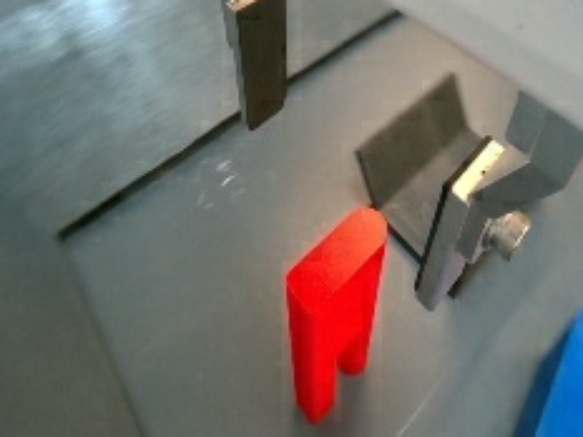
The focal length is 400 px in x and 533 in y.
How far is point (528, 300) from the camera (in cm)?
28.3
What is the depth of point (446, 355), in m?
0.264
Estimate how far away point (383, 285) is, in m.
0.290
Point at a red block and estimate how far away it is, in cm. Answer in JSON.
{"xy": [332, 292], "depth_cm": 16.7}
